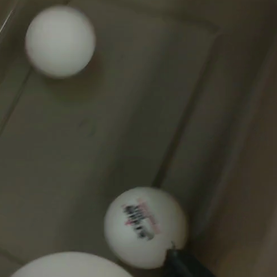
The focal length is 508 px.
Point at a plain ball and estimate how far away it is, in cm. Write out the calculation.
Location: (60, 40)
Edge pixels: (44, 74), (76, 9)
Apparent size = √((76 - 44)² + (74 - 9)²) = 72 px
True size ≈ 4.3 cm
Distance from the camera = focal length × true size / apparent size = 508 × 4.3 / 72 = 30.3 cm
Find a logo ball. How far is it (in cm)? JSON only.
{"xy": [145, 227], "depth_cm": 26.0}
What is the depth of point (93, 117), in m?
0.335
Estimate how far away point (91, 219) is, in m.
0.308
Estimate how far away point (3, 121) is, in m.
0.346
